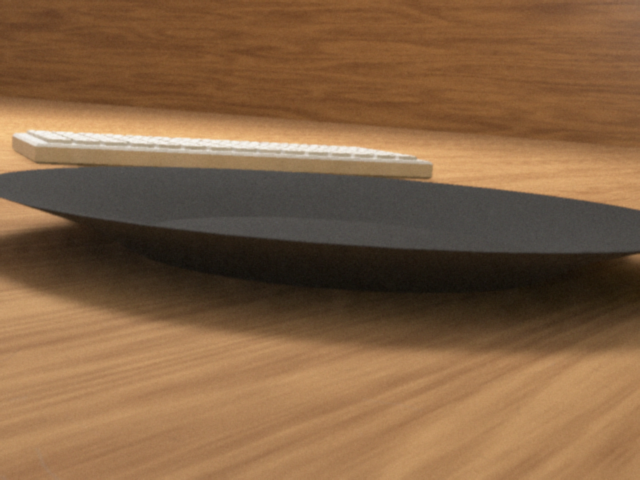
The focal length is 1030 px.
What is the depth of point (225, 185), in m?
0.455
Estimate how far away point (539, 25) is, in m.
2.678
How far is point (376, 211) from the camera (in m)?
0.448
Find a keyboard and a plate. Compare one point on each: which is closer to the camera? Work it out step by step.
Keyboard: at (213, 155), depth ≈ 73.1 cm
Plate: at (333, 221), depth ≈ 43.3 cm
Comparison: 43.3 < 73.1
Closer to the camera: plate
